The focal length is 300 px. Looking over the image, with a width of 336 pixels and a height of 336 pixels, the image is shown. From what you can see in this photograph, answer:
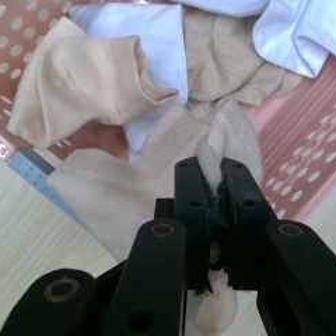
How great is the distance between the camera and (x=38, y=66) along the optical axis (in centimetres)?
18.3

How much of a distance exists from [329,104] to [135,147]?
15.4 cm

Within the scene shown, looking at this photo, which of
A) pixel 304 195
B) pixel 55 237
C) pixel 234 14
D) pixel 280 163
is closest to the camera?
pixel 304 195

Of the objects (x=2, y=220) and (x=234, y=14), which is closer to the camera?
(x=234, y=14)

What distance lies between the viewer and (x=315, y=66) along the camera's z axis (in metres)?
0.22

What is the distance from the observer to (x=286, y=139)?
24.0 centimetres

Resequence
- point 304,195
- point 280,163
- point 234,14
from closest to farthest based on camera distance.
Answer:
point 304,195
point 234,14
point 280,163

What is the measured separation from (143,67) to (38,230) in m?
0.16

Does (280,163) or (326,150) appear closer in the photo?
(326,150)

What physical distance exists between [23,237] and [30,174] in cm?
11.7

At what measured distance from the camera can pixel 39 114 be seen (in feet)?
0.60

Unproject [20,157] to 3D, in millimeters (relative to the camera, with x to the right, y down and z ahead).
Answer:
(-80, -6, 169)

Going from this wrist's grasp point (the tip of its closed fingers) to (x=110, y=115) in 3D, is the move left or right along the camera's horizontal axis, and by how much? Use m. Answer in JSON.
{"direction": "left", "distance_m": 0.052}

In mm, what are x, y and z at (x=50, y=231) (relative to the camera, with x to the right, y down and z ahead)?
(-98, 54, 260)

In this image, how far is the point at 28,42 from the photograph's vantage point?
213 mm

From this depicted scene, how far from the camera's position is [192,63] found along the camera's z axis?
8.72 inches

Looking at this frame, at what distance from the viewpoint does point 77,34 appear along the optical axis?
0.20 metres

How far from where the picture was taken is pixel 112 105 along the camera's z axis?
0.20 metres

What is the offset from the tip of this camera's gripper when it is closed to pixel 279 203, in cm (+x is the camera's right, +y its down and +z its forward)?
(5.6, 1.5, 7.6)

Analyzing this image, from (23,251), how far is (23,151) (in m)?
0.13

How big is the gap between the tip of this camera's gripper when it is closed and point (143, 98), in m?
0.10

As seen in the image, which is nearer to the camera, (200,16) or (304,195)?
(304,195)

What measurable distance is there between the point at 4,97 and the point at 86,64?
0.213 feet

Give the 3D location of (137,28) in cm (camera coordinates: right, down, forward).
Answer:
(-2.1, -10.0, 21.9)

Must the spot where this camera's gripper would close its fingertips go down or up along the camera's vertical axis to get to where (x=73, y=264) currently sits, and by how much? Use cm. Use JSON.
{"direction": "down", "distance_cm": 7.4}

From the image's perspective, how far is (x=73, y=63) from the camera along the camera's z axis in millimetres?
194

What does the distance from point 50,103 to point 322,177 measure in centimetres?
16.1
